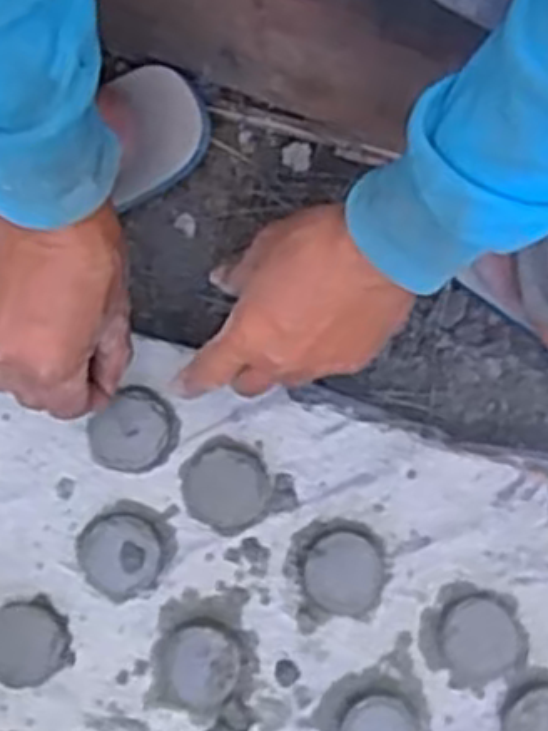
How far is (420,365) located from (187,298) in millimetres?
156

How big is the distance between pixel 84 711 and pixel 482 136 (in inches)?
15.33

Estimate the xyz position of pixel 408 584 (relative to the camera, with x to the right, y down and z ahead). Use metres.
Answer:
(0.075, 0.121, 0.628)

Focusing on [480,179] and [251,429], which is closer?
[480,179]

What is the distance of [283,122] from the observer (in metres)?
0.73

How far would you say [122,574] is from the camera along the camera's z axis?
24.25 inches

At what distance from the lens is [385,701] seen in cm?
60.9

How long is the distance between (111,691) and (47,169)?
0.29 metres

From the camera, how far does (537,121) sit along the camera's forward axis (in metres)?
0.40

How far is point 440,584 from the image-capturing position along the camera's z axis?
0.63 metres

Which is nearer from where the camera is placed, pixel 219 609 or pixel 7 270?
pixel 7 270

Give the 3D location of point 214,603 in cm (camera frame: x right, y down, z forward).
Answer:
(-3.2, 13.1, 63.4)

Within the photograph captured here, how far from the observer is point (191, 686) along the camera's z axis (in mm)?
610

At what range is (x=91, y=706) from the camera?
0.63m

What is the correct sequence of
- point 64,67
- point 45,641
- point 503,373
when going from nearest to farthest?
point 64,67
point 45,641
point 503,373

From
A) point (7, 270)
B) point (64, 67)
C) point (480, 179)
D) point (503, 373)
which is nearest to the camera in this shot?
point (480, 179)

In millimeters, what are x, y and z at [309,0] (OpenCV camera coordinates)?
(20, -204, 600)

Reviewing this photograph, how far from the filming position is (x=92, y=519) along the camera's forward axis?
0.64 metres

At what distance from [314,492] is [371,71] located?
0.25m

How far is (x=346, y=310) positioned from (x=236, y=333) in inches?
2.34

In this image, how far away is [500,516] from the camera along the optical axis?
2.065 ft

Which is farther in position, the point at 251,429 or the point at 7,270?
the point at 251,429

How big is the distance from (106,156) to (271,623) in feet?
0.90
